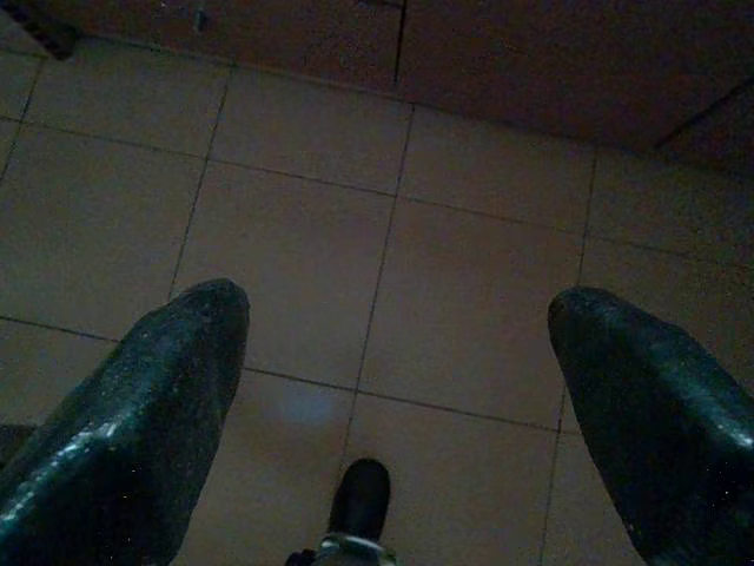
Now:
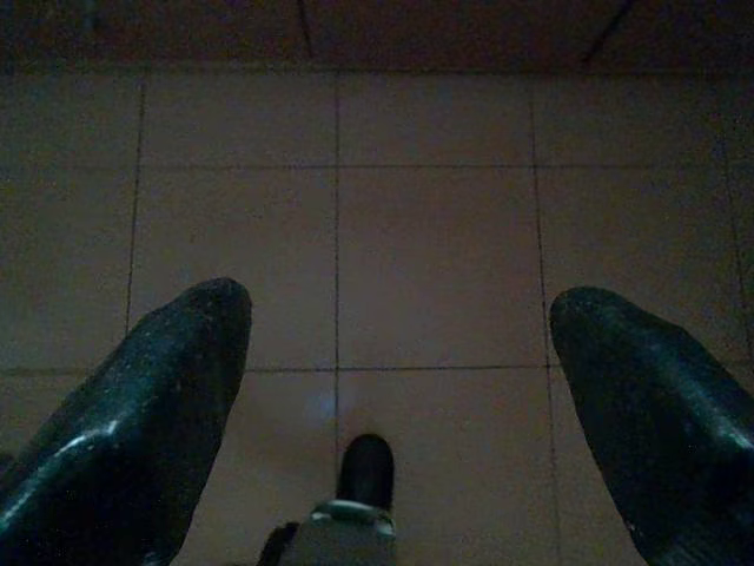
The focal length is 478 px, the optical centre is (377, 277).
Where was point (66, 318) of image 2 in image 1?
[111, 286]
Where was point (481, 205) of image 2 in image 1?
[526, 261]
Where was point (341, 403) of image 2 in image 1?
[352, 423]
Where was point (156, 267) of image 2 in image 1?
[204, 254]
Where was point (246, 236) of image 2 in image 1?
[296, 243]
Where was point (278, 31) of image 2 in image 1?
[370, 59]
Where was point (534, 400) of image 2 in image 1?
[539, 461]
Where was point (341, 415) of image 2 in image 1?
[350, 435]
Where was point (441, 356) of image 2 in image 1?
[457, 399]
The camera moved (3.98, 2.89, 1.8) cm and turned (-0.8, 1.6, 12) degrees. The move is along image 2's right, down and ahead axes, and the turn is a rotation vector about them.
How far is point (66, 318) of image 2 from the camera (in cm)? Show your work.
Match in image 1: (111, 286)
Lens distortion: small
With the camera's turn undone = (111, 286) rotated by (0.8, -1.6, -12) degrees = (101, 337)
Disparity in x = 101 - 66 = 35 px
Pixels from centre = 101 - 377 = -276 px
Depth = (focal length × move right - pixels from centre × move ahead) / disparity = (478 × 3.98 - (-276) × 1.8) / 35 = (1902.44 - (-496.8)) / 35 = 2399.24 / 35 = 68.5 cm
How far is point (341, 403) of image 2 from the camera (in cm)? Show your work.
Match in image 1: (352, 423)
Lens distortion: small
With the camera's turn undone = (352, 423) rotated by (0.8, -1.6, -12) degrees = (369, 419)
Disparity in x = 369 - 341 = 28 px
Pixels from centre = 369 - 377 = -8 px
Depth = (focal length × move right - pixels from centre × move ahead) / disparity = (478 × 3.98 - (-8) × 1.8) / 28 = (1902.44 - (-14.4)) / 28 = 1916.84 / 28 = 68.5 cm
